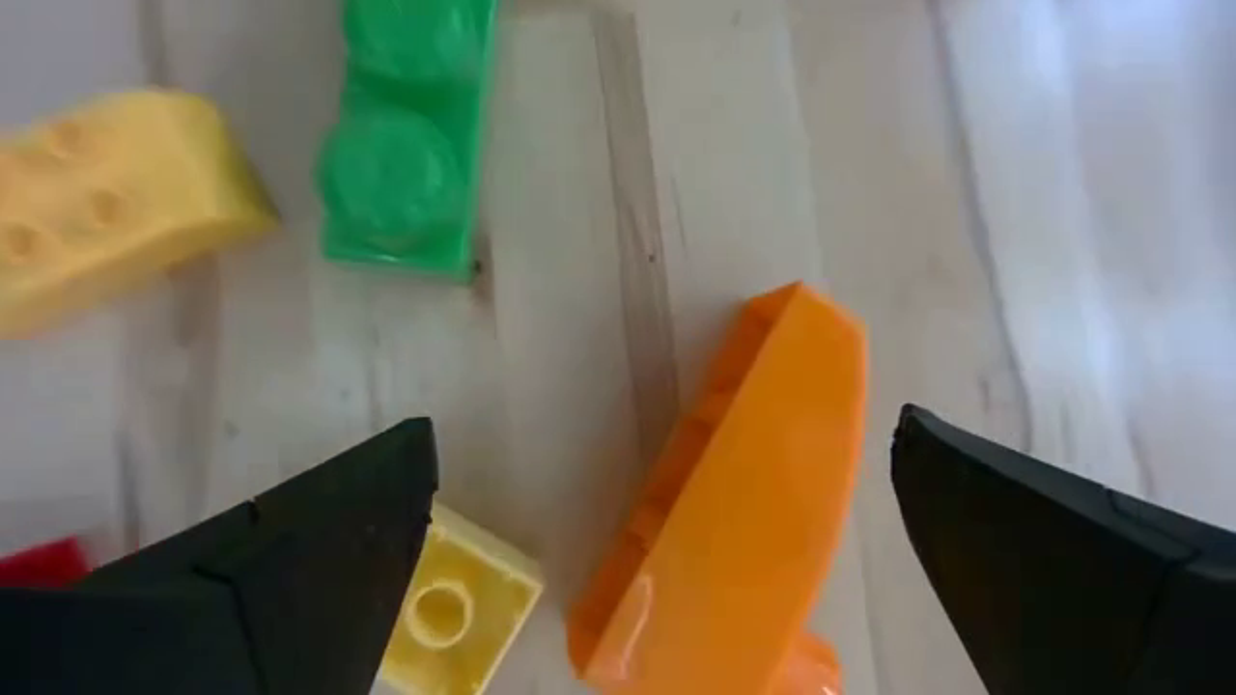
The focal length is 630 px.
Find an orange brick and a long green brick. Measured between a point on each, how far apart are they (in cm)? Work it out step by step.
Orange brick: at (734, 497), depth ≈ 13.5 cm
Long green brick: at (402, 149), depth ≈ 12.7 cm
Gap in the image plane ≈ 10.0 cm
Depth gap = 13.5 - 12.7 = 0.8 cm
Distance = sqrt(gap in the image plane^2 + depth gap^2) = sqrt(10.0^2 + 0.8^2) = 10.0 cm
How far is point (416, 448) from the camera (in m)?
0.095
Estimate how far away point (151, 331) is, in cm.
15.0
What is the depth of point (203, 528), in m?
0.067
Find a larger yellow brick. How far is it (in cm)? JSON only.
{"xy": [116, 184], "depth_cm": 13.3}
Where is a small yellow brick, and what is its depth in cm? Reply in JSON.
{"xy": [449, 612], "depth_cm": 13.5}
